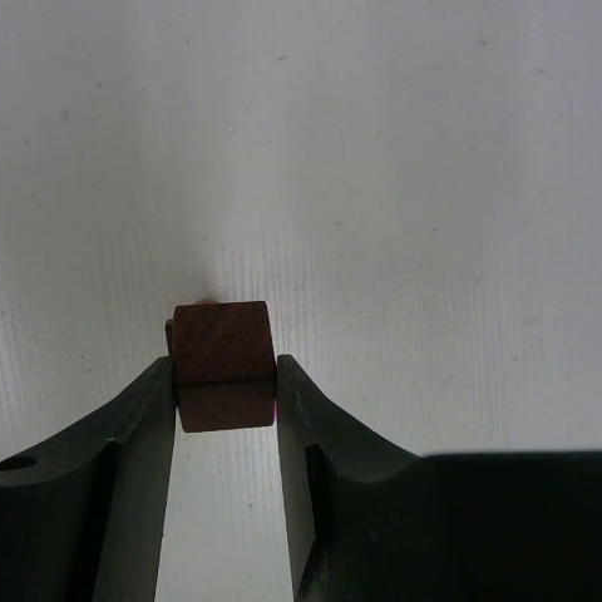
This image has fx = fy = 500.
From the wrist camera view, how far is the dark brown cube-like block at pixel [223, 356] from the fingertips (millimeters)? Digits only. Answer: 5
